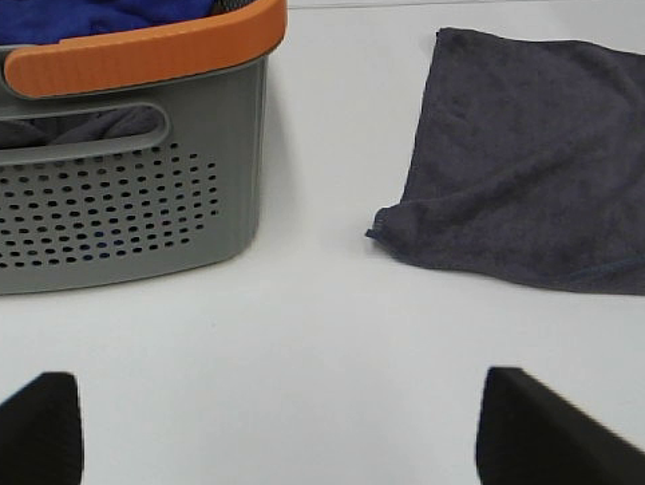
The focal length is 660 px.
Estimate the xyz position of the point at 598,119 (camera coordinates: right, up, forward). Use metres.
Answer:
(0.240, 0.107, 0.599)

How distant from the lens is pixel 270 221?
49.7 centimetres

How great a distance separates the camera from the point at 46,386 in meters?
0.104

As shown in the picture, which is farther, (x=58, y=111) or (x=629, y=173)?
(x=629, y=173)

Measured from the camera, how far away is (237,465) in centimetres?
36.9

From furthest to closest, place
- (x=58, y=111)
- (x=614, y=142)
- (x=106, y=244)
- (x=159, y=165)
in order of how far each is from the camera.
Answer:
1. (x=614, y=142)
2. (x=106, y=244)
3. (x=159, y=165)
4. (x=58, y=111)

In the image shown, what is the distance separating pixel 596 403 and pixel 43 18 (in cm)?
50.9

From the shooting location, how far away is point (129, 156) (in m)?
0.356

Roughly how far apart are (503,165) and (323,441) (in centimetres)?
28.8

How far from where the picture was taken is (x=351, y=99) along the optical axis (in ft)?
1.988

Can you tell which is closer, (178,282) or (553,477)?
(553,477)

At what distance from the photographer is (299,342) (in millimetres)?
427

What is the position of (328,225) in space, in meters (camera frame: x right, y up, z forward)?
(0.004, 0.013, 0.499)

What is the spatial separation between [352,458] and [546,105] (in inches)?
15.28

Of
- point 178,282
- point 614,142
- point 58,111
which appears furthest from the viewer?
point 614,142

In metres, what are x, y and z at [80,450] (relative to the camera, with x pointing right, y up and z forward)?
(-0.043, -0.037, 0.117)

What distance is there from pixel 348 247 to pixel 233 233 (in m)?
0.090

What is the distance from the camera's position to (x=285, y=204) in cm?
51.1

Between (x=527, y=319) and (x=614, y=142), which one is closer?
(x=527, y=319)

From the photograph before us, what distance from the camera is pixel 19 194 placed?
35.7cm

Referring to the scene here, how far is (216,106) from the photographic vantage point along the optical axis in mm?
352

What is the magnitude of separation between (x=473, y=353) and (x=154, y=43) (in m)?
0.271

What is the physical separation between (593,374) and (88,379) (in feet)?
1.028
